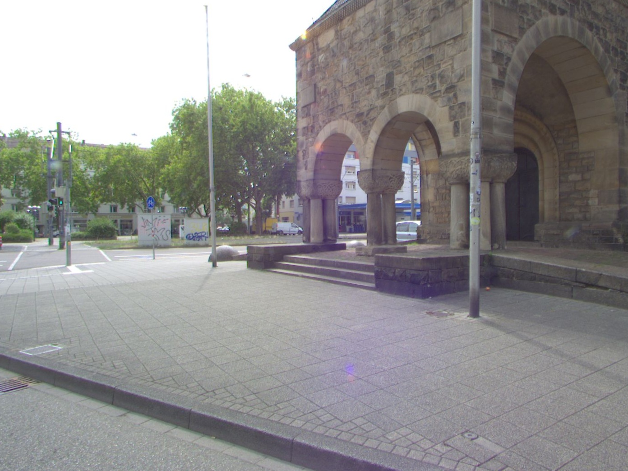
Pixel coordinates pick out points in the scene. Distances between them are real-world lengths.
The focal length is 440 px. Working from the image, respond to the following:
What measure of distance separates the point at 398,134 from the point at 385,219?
2.08 metres

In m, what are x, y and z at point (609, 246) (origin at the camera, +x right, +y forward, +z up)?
(7.58, 11.11, -0.26)

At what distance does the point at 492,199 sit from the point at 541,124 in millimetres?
5659

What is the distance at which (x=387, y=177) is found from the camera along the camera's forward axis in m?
11.1

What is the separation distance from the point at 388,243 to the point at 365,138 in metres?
2.63

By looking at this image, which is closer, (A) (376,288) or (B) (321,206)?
(A) (376,288)

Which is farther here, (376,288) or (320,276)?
(320,276)

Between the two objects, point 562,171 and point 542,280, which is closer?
point 542,280

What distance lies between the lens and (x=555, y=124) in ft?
40.5

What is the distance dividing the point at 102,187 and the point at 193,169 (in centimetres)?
3050

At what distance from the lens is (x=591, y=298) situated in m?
6.46

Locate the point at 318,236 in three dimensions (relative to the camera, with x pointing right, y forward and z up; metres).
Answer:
(0.15, 13.45, -0.01)

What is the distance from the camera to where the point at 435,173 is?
53.2 ft

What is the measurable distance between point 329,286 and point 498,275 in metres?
3.24

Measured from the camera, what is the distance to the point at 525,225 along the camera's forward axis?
559 inches

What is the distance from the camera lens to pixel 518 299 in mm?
6960

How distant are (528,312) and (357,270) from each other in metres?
4.05

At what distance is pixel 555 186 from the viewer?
1245 cm

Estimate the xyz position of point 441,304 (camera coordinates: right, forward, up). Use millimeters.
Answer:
(1991, 6826, -1031)

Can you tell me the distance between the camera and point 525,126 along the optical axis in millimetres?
13147

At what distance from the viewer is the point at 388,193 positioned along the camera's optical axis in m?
11.3

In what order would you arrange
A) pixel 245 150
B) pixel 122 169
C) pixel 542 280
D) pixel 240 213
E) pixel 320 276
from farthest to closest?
pixel 122 169 → pixel 240 213 → pixel 245 150 → pixel 320 276 → pixel 542 280

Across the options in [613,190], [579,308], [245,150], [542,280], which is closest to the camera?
[579,308]
